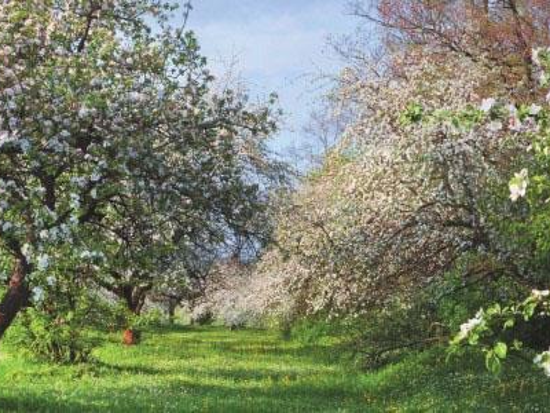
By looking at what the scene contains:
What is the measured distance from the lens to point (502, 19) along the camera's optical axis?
26456 mm

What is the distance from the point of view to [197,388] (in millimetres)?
21924

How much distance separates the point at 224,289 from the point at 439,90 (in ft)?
138

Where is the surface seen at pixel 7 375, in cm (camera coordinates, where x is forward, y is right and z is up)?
(2378, -775, -488)

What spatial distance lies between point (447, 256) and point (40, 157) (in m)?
12.1

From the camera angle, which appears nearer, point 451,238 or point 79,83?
point 79,83

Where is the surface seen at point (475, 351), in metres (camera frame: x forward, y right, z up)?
(23.46, 5.67, -4.11)

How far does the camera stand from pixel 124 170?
43.6ft

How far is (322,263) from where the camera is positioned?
2240cm

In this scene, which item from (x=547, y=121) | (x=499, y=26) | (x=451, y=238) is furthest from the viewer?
(x=499, y=26)

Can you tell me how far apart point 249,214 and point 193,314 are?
202 feet

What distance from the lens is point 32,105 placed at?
12726 millimetres

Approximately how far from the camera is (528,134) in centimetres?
866

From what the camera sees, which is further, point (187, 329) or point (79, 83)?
point (187, 329)

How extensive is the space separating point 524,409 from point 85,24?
11.0m

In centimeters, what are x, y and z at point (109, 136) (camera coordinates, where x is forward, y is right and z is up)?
(1344, -271, 113)

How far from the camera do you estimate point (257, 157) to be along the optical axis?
3577 cm

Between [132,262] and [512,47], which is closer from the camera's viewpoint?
[132,262]

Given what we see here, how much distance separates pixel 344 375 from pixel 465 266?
7.88 meters

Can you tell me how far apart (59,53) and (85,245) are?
3523 millimetres

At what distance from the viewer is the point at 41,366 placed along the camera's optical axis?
1008 inches

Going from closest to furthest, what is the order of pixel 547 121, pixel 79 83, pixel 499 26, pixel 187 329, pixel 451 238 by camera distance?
pixel 547 121 < pixel 79 83 < pixel 451 238 < pixel 499 26 < pixel 187 329

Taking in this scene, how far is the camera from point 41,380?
75.0 ft
